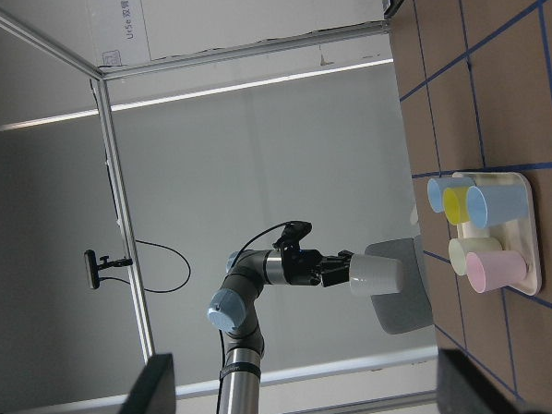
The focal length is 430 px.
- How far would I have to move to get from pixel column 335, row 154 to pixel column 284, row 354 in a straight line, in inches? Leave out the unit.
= 48.0
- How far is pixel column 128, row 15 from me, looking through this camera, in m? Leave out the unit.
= 2.439
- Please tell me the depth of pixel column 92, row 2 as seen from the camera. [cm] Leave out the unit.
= 243.4
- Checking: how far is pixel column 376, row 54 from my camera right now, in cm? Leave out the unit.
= 247.5
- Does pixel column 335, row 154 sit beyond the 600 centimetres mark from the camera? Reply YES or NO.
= NO
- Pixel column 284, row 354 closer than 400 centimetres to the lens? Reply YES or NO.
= YES
